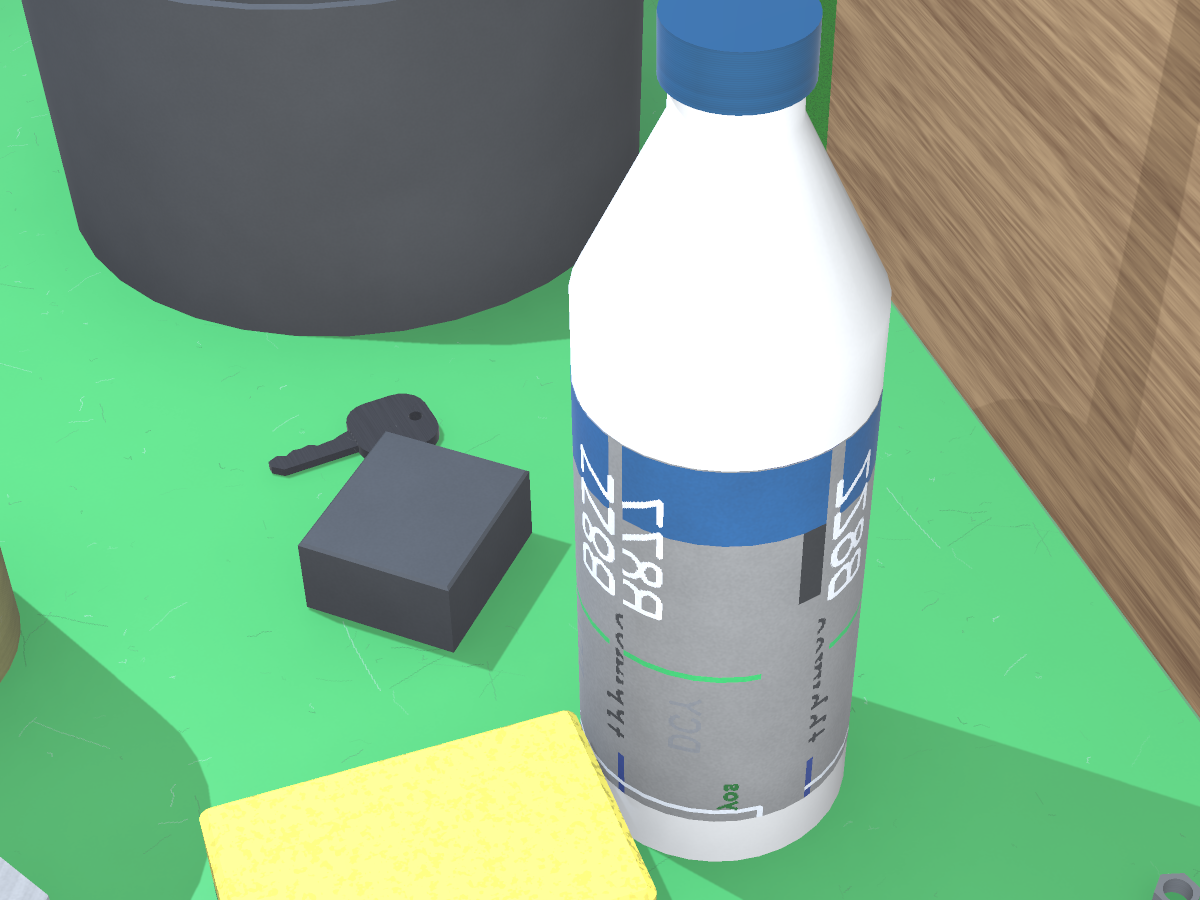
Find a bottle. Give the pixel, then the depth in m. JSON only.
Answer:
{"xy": [725, 445], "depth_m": 0.399}

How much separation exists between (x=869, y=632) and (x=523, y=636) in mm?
91

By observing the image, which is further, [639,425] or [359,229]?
[359,229]

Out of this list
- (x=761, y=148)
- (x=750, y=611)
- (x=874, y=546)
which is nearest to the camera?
(x=761, y=148)

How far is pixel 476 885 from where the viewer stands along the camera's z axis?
44.4 centimetres

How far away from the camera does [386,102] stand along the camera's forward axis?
58.2cm

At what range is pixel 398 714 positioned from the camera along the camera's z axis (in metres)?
0.52

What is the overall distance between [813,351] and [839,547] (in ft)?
0.18

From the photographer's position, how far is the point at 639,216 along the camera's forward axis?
0.39 meters

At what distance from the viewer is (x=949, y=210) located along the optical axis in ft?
3.61

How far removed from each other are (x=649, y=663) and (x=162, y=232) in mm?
257

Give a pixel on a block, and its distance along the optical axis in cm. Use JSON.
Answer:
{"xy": [417, 540], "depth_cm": 53.3}

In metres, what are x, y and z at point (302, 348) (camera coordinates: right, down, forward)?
(-0.091, -0.031, 0.633)

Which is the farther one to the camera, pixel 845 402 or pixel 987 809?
pixel 987 809

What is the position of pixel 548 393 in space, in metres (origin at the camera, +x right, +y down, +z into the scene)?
(-0.015, -0.017, 0.615)

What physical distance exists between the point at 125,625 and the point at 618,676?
157mm

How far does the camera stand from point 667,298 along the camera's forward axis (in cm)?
38.8

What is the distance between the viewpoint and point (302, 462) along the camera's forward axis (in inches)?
23.17

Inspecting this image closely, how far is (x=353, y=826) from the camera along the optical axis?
0.46 metres
